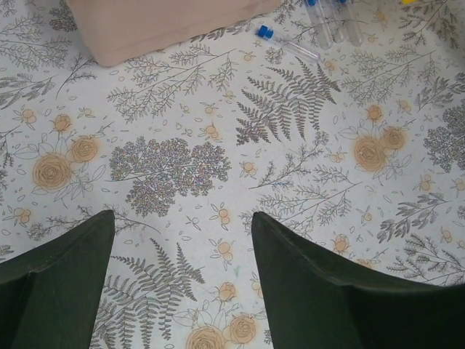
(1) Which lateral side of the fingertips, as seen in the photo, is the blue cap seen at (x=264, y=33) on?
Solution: Right
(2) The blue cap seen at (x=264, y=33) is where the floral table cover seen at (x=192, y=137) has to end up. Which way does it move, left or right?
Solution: Right
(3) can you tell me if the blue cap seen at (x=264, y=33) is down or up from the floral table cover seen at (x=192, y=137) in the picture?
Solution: Up
